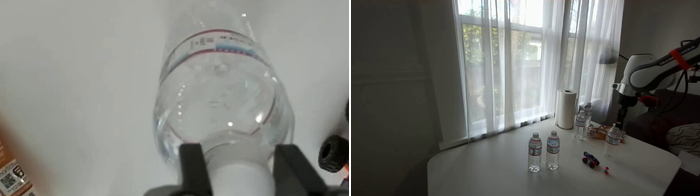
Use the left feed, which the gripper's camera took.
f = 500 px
- deeper of pixel (137,116) and the lid seen at (243,194): pixel (137,116)
- distance between the lid seen at (243,194) and pixel (32,2): 24 centimeters
- range to pixel (149,27): 35 centimeters
- depth gap pixel (2,144) vs pixel (166,87): 14 centimeters
- pixel (9,33) compared to pixel (273,172), nearer: pixel (273,172)
